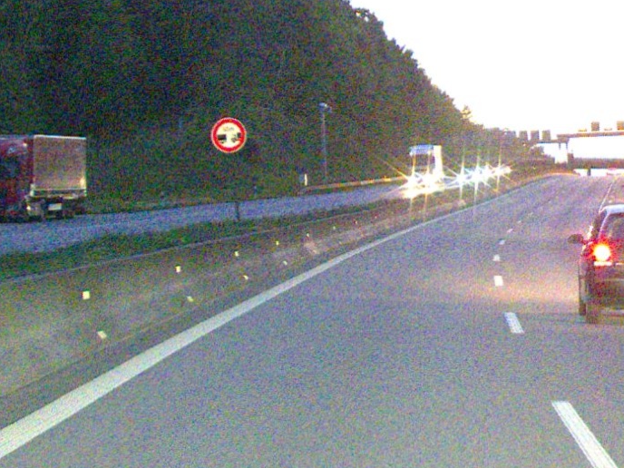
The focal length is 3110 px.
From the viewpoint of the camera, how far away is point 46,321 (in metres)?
26.3

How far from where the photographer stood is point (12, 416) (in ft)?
70.9

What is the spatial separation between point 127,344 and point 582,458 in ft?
42.1

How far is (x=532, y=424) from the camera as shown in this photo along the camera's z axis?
21167mm

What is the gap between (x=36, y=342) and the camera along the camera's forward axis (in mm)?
25507

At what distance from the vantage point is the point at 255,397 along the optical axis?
951 inches

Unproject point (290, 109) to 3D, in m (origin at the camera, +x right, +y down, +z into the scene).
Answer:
(-0.46, -2.68, 67.29)

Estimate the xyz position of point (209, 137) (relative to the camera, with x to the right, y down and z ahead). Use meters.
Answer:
(-2.21, -2.06, 67.33)

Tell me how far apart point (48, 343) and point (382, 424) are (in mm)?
5443

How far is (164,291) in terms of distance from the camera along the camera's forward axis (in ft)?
120

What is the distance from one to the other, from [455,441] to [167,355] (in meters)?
10.4

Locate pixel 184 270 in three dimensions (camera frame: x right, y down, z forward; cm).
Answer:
(-159, 45, 3884)

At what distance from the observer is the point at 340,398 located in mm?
24110

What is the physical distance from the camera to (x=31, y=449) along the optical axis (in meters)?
18.9

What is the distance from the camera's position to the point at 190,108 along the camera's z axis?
6719 centimetres

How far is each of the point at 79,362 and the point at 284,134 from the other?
40568 millimetres
